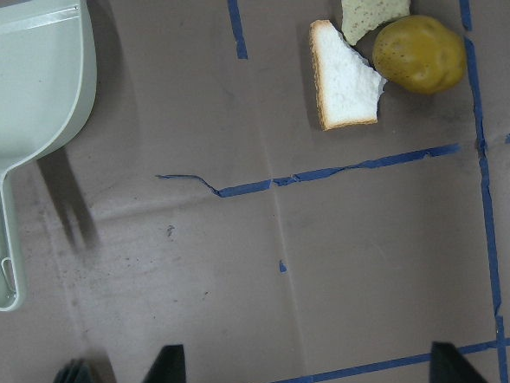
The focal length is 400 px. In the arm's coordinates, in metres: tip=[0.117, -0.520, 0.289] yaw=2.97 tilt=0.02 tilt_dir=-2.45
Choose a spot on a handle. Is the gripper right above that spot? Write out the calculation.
Handle: at (11, 279)
Spot straight below the gripper: (283, 235)
Gap right in the image ~ -0.260 m
Gap up in the image ~ -0.025 m
Image right, in the arm's axes = (cos(yaw), sin(yaw)) = (cos(2.97), sin(2.97)) = (-0.985, 0.171)
Image up, in the arm's axes = (-sin(yaw), cos(yaw)) = (-0.171, -0.985)
Move = gap right * image right + gap up * image up = -0.260 * (-0.985, 0.171) + (-0.025) * (-0.171, -0.985) = (0.260, -0.020) m
New position = tip + move = (0.117, -0.520) + (0.260, -0.020) = (0.377, -0.540) m
Length of the move = sqrt(0.260**2 + (-0.020)**2) = 0.261 m
Lined up (within 0.02 m)? 0.261 >= 0.02, so no
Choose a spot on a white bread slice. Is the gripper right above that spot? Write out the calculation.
White bread slice: at (348, 86)
Spot straight below the gripper: (283, 235)
Gap right in the image ~ 0.069 m
Gap up in the image ~ 0.157 m
Image right, in the arm's axes = (cos(yaw), sin(yaw)) = (cos(2.97), sin(2.97)) = (-0.985, 0.171)
Image up, in the arm's axes = (-sin(yaw), cos(yaw)) = (-0.171, -0.985)
Move = gap right * image right + gap up * image up = 0.069 * (-0.985, 0.171) + 0.157 * (-0.171, -0.985) = (-0.095, -0.143) m
New position = tip + move = (0.117, -0.520) + (-0.095, -0.143) = (0.022, -0.663) m
Length of the move = sqrt((-0.095)**2 + (-0.143)**2) = 0.172 m
Lined up (within 0.02 m)? 0.172 >= 0.02, so no
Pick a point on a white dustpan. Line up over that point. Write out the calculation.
White dustpan: at (46, 52)
Spot straight below the gripper: (283, 235)
Gap right in the image ~ -0.244 m
Gap up in the image ~ 0.200 m
Image right, in the arm's axes = (cos(yaw), sin(yaw)) = (cos(2.97), sin(2.97)) = (-0.985, 0.171)
Image up, in the arm's axes = (-sin(yaw), cos(yaw)) = (-0.171, -0.985)
Move = gap right * image right + gap up * image up = -0.244 * (-0.985, 0.171) + 0.200 * (-0.171, -0.985) = (0.206, -0.239) m
New position = tip + move = (0.117, -0.520) + (0.206, -0.239) = (0.323, -0.759) m
Length of the move = sqrt(0.206**2 + (-0.239)**2) = 0.316 m
Lined up before the move (within 0.02 m)? 0.316 >= 0.02, so no
